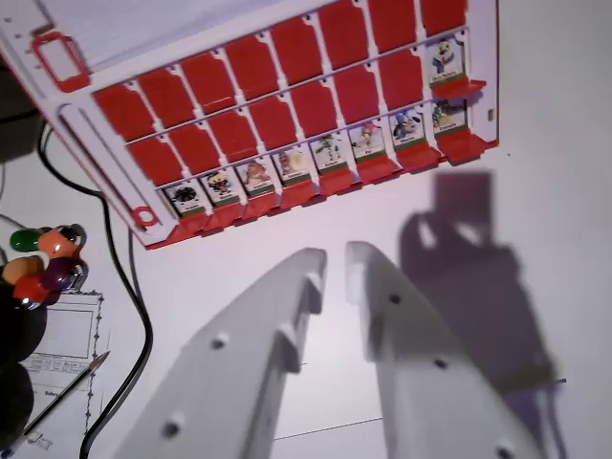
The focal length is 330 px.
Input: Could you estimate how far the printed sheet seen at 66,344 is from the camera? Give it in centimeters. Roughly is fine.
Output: about 30 centimeters
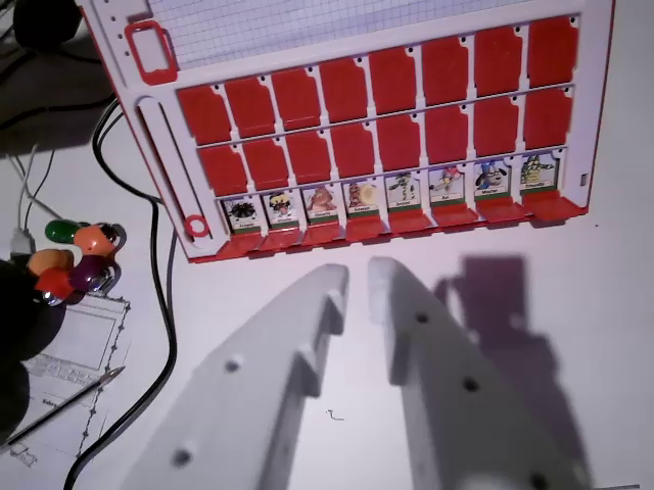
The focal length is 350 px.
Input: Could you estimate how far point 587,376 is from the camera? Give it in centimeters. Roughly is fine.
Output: about 23 centimeters
